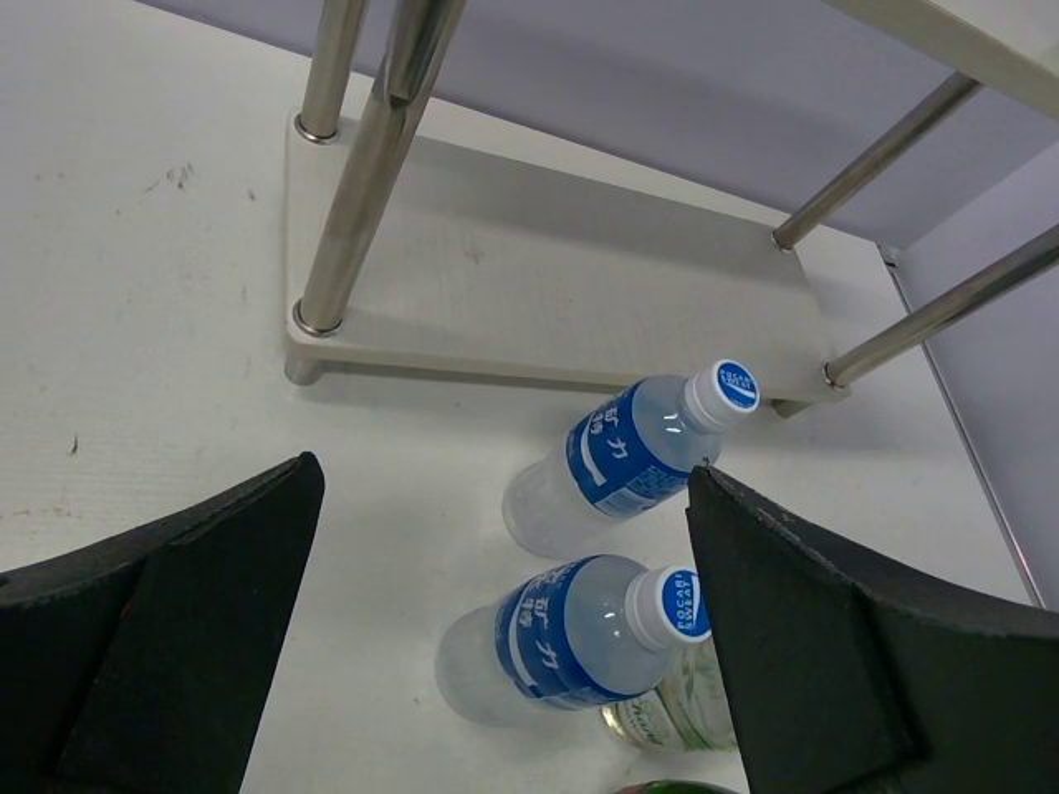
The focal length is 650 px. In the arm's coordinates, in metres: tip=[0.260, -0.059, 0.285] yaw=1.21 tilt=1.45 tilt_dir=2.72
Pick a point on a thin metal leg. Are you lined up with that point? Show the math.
Thin metal leg: at (424, 23)
Where the gripper would land if it went straight down: (303, 661)
Gap right in the image ≈ -0.035 m (measured in the arm's xy plane; from this camera angle, the point appears right of the landing spot)
Gap up in the image ≈ 0.170 m
Image right, in the arm's axes = (cos(yaw), sin(yaw)) = (cos(1.21), sin(1.21)) = (0.353, 0.936)
Image up, in the arm's axes = (-sin(yaw), cos(yaw)) = (-0.936, 0.353)
Move = gap right × image right + gap up × image up = -0.035 × (0.353, 0.936) + 0.170 × (-0.936, 0.353) = (-0.171, 0.027) m
Target = tip + move = (0.260, -0.059) + (-0.171, 0.027) = (0.089, -0.032) m
Length of the move = √((-0.171)² + 0.027²) = 0.173 m
Lined up (within 0.02 m)? 0.173 ≥ 0.02, so no
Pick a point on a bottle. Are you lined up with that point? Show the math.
Bottle: at (631, 455)
Where the gripper would land if it went straight down: (303, 661)
Gap right in the image ≈ 0.127 m
Gap up in the image ≈ 0.093 m
Image right, in the arm's axes = (cos(yaw), sin(yaw)) = (cos(1.21), sin(1.21)) = (0.353, 0.936)
Image up, in the arm's axes = (-sin(yaw), cos(yaw)) = (-0.936, 0.353)
Move = gap right × image right + gap up × image up = 0.127 × (0.353, 0.936) + 0.093 × (-0.936, 0.353) = (-0.042, 0.152) m
Target = tip + move = (0.260, -0.059) + (-0.042, 0.152) = (0.218, 0.093) m
Length of the move = √((-0.042)² + 0.152²) = 0.158 m
Lined up (within 0.02 m)? 0.158 ≥ 0.02, so no
